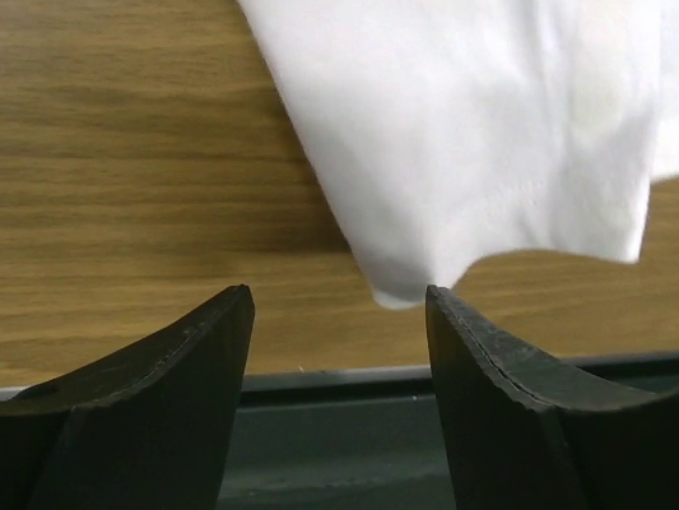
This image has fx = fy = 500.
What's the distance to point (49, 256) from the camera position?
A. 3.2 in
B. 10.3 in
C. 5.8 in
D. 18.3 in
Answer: C
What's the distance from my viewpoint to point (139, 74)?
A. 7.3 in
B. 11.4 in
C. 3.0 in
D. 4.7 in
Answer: D
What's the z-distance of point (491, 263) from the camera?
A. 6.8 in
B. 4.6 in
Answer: A
